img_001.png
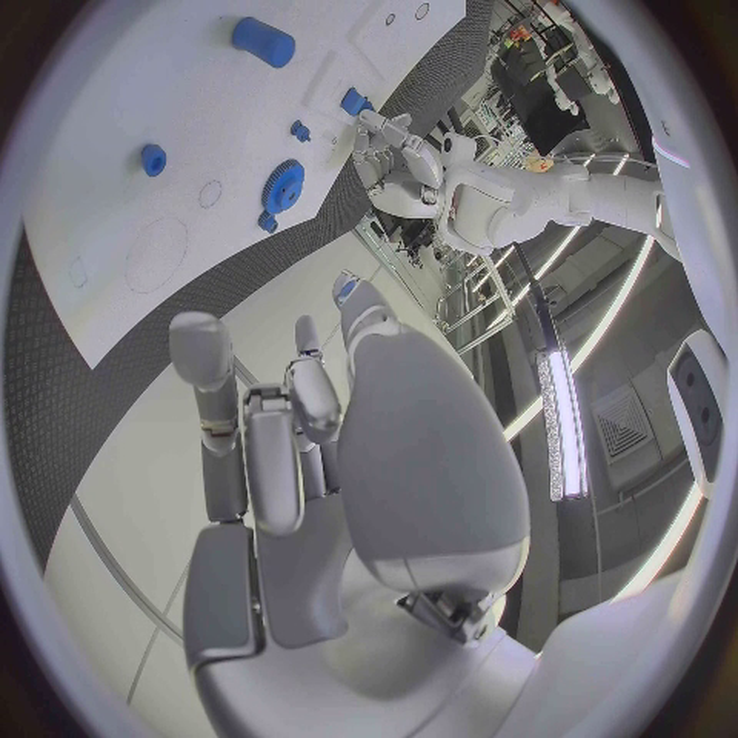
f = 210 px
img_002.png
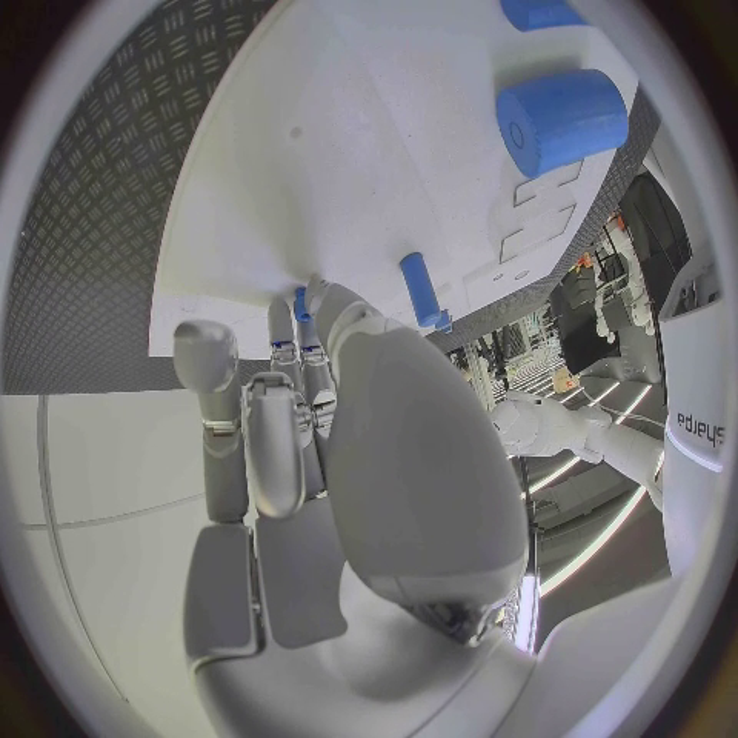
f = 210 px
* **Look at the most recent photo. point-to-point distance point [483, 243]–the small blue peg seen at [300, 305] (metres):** 0.150
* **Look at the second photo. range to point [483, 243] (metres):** 0.142
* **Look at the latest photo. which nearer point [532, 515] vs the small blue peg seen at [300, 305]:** small blue peg seen at [300, 305]
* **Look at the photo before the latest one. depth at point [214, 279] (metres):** 0.227
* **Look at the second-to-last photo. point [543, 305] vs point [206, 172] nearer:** point [206, 172]
